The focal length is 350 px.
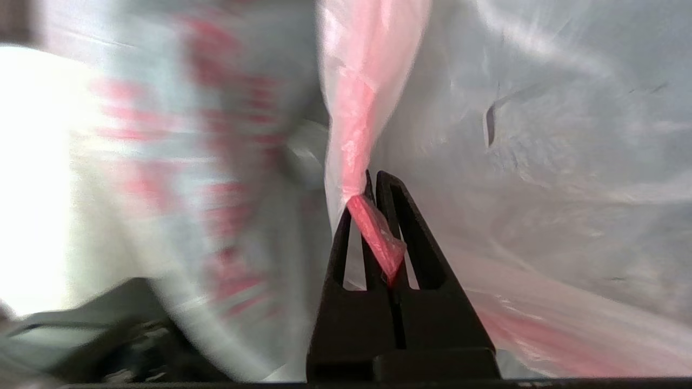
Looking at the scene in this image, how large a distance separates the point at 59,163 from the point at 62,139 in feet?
0.156

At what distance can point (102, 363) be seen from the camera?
0.293 metres

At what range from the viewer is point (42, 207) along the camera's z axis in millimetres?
616

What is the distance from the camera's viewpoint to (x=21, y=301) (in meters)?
0.750

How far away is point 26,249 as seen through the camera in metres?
0.677

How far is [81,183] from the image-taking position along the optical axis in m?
0.560

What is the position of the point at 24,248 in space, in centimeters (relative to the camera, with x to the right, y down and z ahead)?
(-63.8, 10.3, 68.0)

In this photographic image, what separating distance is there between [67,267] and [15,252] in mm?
143

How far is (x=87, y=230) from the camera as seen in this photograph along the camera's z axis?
1.957 feet

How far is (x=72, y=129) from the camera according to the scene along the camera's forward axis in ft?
1.721

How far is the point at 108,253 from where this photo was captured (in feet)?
1.967

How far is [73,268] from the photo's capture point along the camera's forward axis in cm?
64.9

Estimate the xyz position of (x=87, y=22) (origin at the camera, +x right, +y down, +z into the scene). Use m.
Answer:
(-0.335, -0.224, 0.444)

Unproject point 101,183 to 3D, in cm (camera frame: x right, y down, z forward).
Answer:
(-38.8, -2.0, 54.5)

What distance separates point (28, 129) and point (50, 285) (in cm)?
32.8

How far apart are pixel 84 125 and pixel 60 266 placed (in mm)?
324
